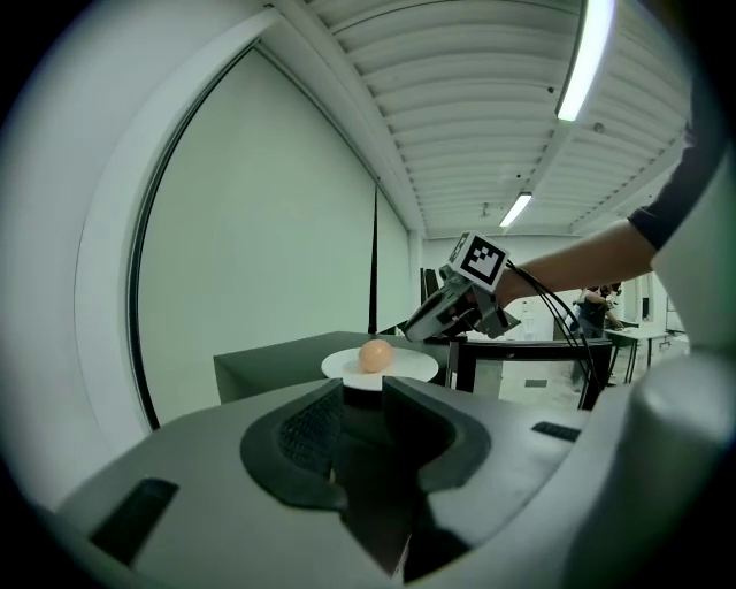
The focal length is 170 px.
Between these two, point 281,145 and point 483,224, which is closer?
point 281,145

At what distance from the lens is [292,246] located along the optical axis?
0.810m

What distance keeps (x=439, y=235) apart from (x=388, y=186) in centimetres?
241.0

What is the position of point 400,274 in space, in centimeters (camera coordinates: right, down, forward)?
(53.9, -34.3, 272.4)

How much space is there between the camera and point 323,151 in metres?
0.991

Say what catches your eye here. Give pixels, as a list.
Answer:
- egg [374,354]

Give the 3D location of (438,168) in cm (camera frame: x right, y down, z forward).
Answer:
(95.7, -170.2, 191.9)

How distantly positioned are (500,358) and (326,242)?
1043 mm

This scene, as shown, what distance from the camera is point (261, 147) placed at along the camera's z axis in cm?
57.9

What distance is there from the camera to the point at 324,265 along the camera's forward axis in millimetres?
1049

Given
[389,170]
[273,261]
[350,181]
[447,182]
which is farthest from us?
[447,182]

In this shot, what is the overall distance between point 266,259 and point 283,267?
0.099 metres

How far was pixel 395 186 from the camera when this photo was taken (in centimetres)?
201.9

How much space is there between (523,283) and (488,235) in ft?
14.539

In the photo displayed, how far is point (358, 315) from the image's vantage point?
1.466 metres

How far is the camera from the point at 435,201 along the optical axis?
9.041 feet

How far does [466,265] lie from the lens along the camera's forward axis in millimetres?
189
